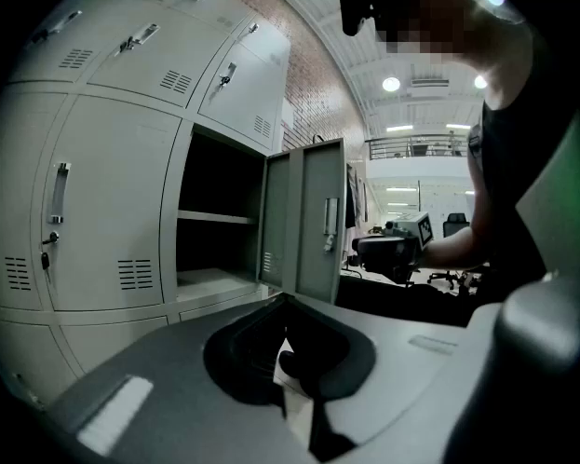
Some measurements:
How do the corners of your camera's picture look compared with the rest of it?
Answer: Darkened, nearly black
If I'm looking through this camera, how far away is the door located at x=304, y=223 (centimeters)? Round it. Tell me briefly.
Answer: It's roughly 37cm from the lens.
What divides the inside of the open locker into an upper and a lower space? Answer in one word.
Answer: Shelf
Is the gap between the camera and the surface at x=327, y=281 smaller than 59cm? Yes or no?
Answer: yes
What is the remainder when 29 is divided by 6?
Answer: It is 5
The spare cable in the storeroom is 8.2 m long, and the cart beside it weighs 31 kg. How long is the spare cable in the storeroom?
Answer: 8.2 m
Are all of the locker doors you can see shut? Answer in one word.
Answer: No
